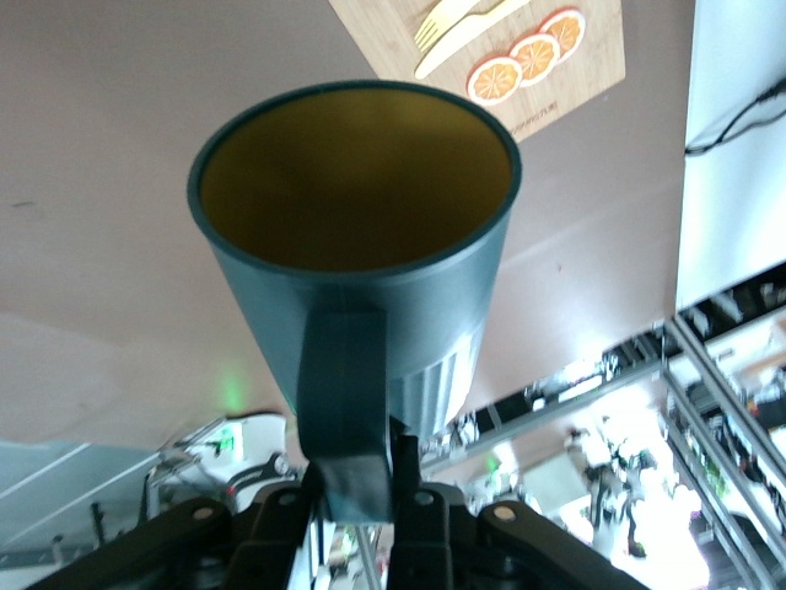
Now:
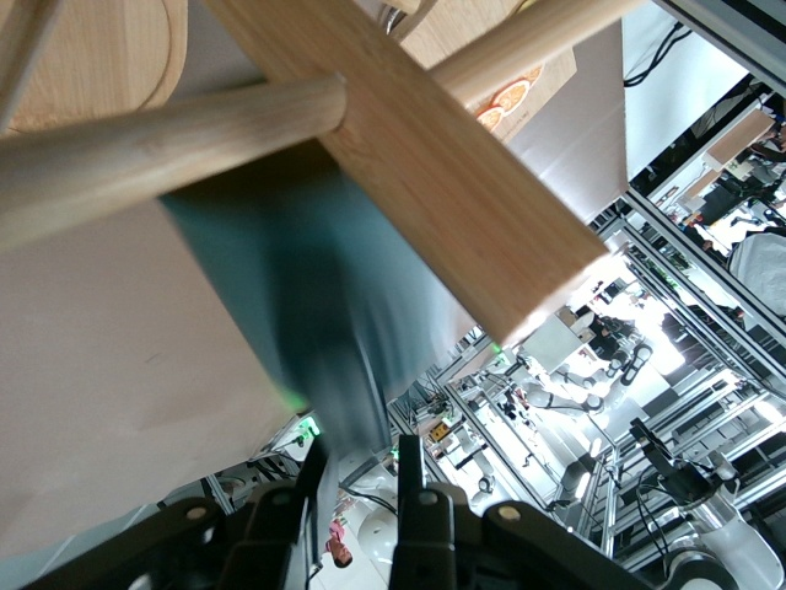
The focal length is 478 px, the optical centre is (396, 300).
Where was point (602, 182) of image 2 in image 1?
[642, 288]
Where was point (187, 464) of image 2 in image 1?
[70, 407]
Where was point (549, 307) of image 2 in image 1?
moved
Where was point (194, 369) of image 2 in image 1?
[85, 258]
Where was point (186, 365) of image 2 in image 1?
[72, 244]
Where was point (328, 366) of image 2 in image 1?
moved
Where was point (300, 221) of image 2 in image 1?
moved
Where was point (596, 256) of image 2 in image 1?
moved
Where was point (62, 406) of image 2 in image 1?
out of view
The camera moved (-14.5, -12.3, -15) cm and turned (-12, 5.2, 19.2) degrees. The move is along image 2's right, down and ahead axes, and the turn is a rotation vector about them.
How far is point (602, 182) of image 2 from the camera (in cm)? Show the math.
Match in image 1: (642, 288)
Lens distortion: small
Without the rotation = (642, 288) rotated by (12, -5.2, -19.2) degrees = (565, 116)
Disparity in y = 116 - 182 = -66 px
Pixels from centre = 116 - 300 = -184 px
Depth = (focal length · move down - pixels from centre · move ahead) / disparity = (478 · (-12.3) - (-184) · (-15)) / (-66) = (-5879.4 - 2760) / (-66) = -8639.4 / (-66) = 130.9 cm
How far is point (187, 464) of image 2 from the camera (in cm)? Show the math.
Match in image 1: (70, 407)
Lens distortion: small
Without the rotation = (70, 407) rotated by (12, -5.2, -19.2) degrees = (60, 419)
Disparity in x = 60 - 187 = -127 px
Pixels from centre = 60 - 396 = -336 px
Depth = (focal length · move right - pixels from centre · move ahead) / disparity = (478 · (-14.5) - (-336) · (-15)) / (-127) = (-6931 - 5040) / (-127) = -11971 / (-127) = 94.3 cm
